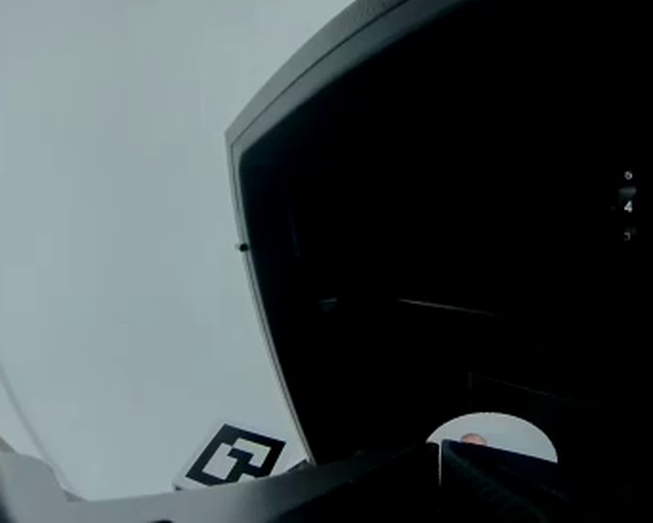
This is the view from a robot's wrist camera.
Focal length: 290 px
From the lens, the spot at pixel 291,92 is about 168 millimetres away.
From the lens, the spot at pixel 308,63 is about 148 millimetres away.
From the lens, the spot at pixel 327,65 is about 135 millimetres away.
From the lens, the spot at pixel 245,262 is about 289 millimetres away.
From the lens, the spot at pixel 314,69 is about 145 millimetres away.
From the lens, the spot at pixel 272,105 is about 191 millimetres away.
